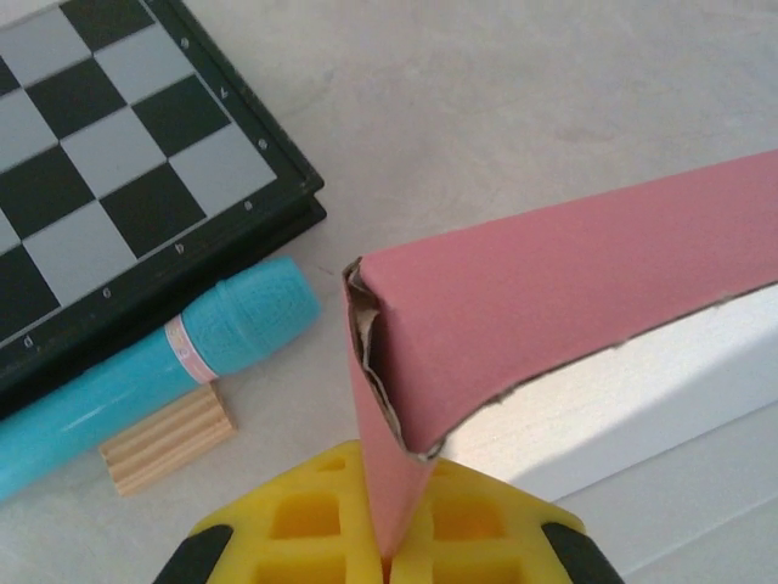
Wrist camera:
[request] Give an estimate of the overall length of the small ribbed wooden block. No need to be exact.
[reply] 6cm
[request] Would the small ribbed wooden block go between two walls 6cm apart?
[1] No
[2] Yes
[reply] [2]
[request] Q: distance between the black-framed checkered board at pixel [152, 179] and the small ribbed wooden block at pixel [163, 443]?
[1] 62cm
[2] 13cm
[3] 29cm
[reply] [2]
